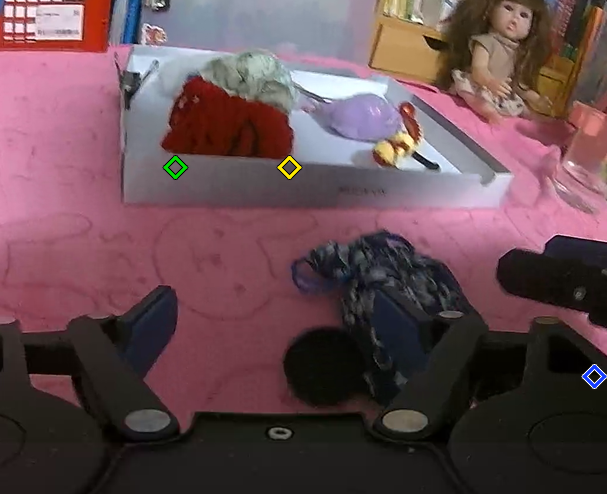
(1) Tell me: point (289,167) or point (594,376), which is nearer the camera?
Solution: Point (594,376), I think.
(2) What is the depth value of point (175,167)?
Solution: Looks like 23 cm.
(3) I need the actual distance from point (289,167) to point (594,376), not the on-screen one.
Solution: Somewhere around 21 cm.
